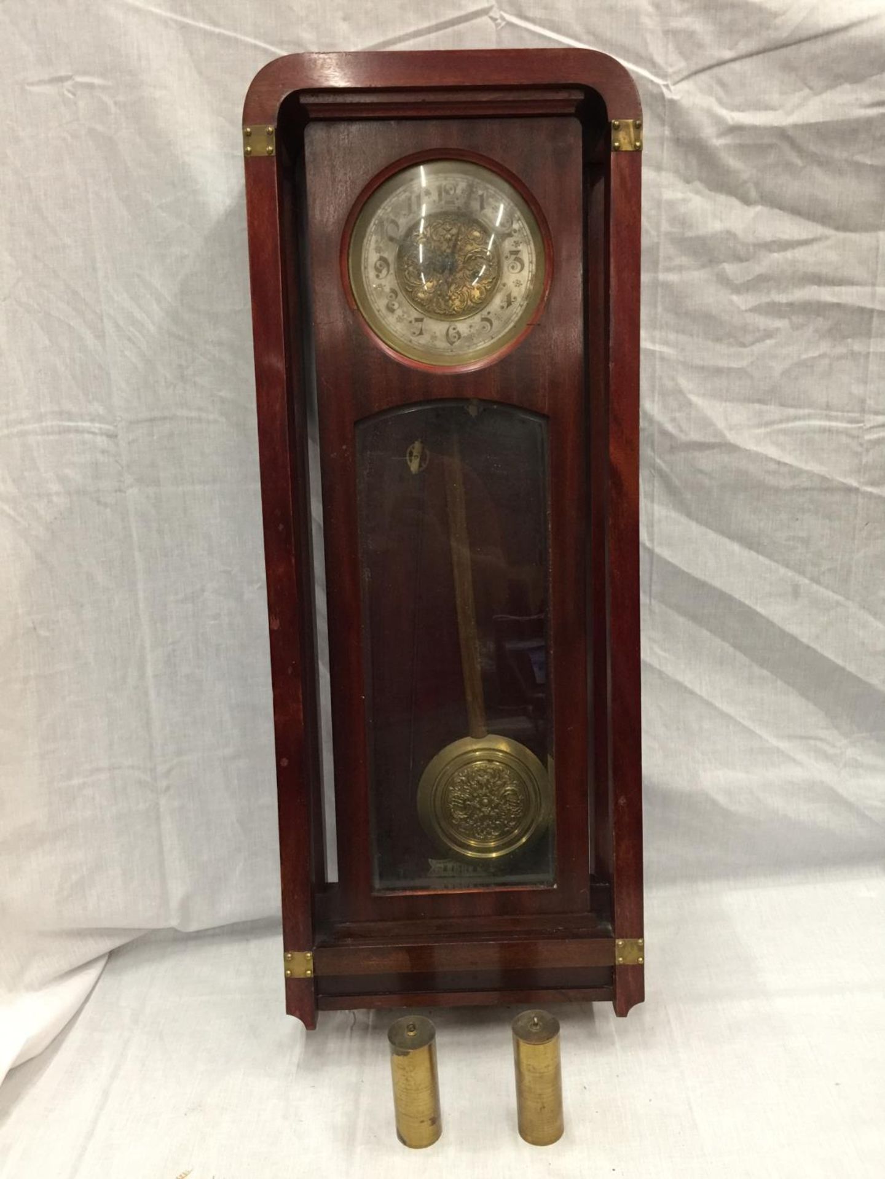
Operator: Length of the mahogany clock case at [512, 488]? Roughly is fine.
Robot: ~89cm
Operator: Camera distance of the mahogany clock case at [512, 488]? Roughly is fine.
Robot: ~153cm
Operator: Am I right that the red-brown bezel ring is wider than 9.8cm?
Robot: yes
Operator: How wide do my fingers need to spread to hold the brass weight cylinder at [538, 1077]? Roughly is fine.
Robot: ~4cm
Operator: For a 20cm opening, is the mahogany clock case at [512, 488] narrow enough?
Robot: no
